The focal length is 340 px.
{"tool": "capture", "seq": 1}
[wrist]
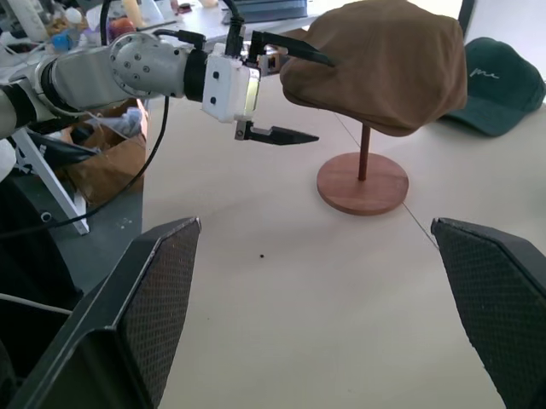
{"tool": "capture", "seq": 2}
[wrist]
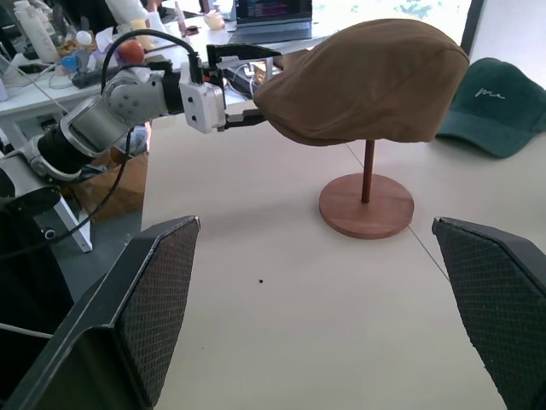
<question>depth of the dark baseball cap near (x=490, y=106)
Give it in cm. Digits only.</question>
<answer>64.6</answer>
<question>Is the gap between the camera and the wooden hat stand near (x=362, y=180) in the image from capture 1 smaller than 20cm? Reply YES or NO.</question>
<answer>NO</answer>
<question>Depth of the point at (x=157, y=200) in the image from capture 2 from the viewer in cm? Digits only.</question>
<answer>57.7</answer>
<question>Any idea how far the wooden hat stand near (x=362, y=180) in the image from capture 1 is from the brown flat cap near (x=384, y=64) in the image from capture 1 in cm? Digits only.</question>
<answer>20.3</answer>
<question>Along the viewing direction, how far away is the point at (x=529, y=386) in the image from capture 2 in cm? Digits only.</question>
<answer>6.6</answer>
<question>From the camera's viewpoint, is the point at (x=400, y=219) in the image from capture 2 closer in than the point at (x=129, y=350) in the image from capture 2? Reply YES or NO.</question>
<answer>NO</answer>
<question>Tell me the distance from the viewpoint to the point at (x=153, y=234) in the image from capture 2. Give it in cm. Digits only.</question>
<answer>7.8</answer>
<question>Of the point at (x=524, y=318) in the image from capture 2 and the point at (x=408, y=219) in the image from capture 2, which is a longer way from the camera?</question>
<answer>point at (x=408, y=219) in the image from capture 2</answer>
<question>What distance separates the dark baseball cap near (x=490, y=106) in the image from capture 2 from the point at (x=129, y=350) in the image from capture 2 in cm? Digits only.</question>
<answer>77.2</answer>
